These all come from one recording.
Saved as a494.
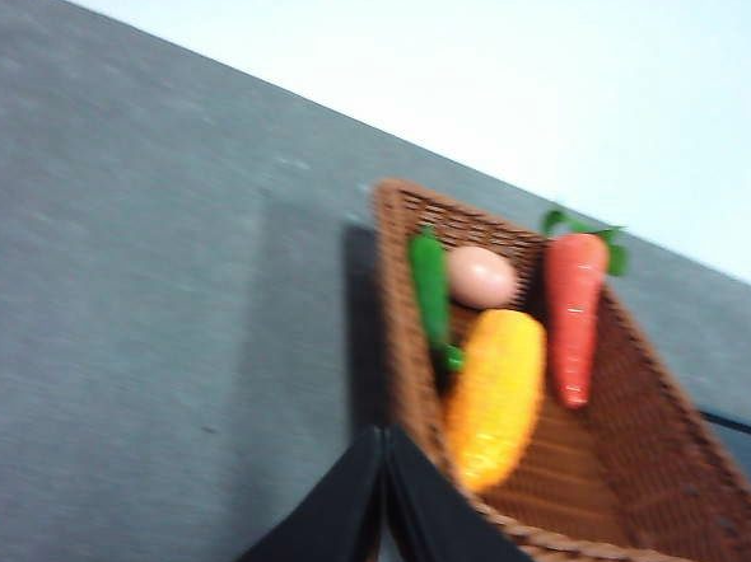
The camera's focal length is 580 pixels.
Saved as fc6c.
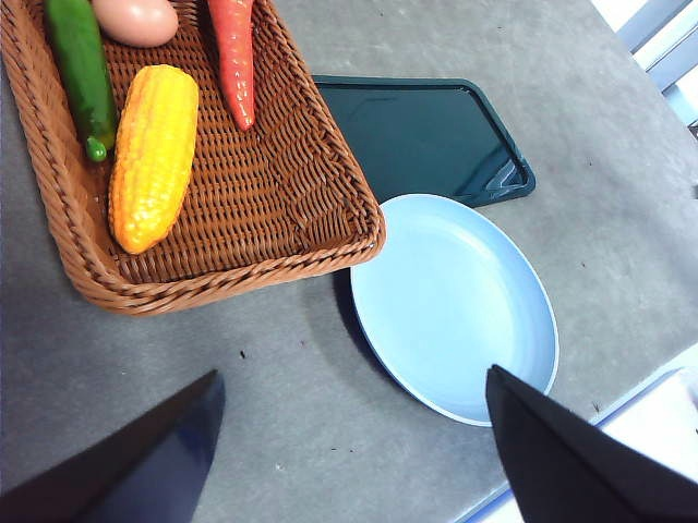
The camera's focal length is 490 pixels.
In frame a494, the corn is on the right.
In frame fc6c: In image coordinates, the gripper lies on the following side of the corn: right.
